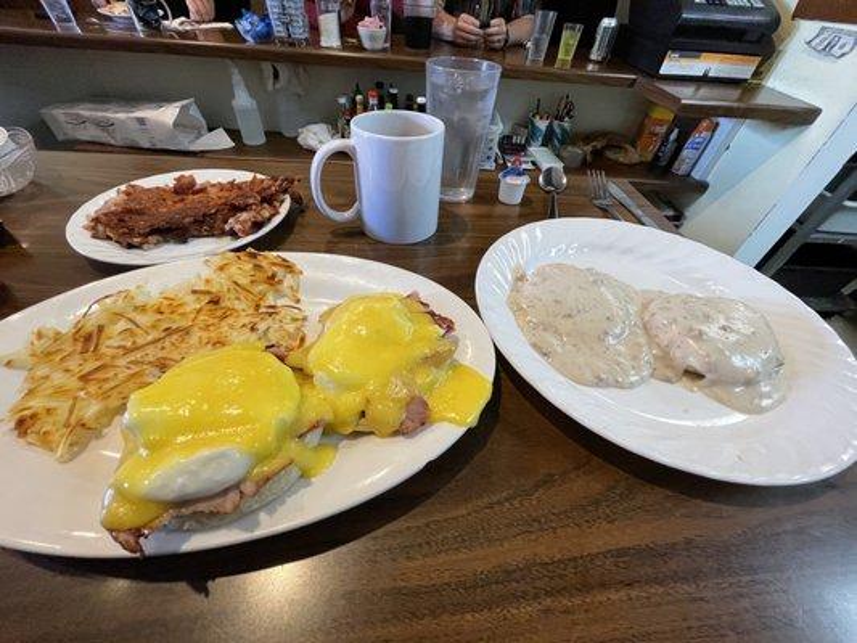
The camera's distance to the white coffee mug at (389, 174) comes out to thirty-six centimetres.
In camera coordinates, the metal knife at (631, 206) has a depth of forty-eight centimetres.
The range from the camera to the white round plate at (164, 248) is thirty-six centimetres.
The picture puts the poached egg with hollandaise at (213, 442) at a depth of twenty-two centimetres.
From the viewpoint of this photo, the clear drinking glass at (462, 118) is forty-four centimetres away.
